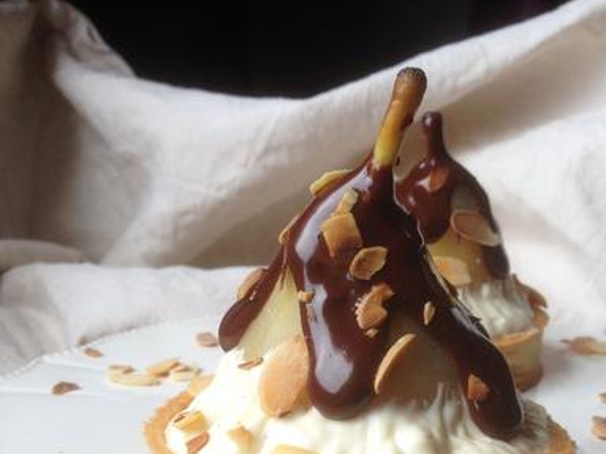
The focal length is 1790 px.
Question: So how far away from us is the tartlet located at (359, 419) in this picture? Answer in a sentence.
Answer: From the viewpoint of this photo, the tartlet located at (359, 419) is 34.1 centimeters away.

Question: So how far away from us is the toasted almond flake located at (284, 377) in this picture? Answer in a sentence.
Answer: From the viewpoint of this photo, the toasted almond flake located at (284, 377) is 34.4 centimeters away.

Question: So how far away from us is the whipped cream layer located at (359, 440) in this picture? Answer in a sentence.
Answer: From the viewpoint of this photo, the whipped cream layer located at (359, 440) is 34.0 centimeters away.

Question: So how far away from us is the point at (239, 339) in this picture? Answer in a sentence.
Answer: From the viewpoint of this photo, the point at (239, 339) is 37.4 centimeters away.

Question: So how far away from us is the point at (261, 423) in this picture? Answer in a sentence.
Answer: From the viewpoint of this photo, the point at (261, 423) is 34.7 centimeters away.

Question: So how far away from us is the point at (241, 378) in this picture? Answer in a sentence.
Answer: From the viewpoint of this photo, the point at (241, 378) is 35.9 centimeters away.

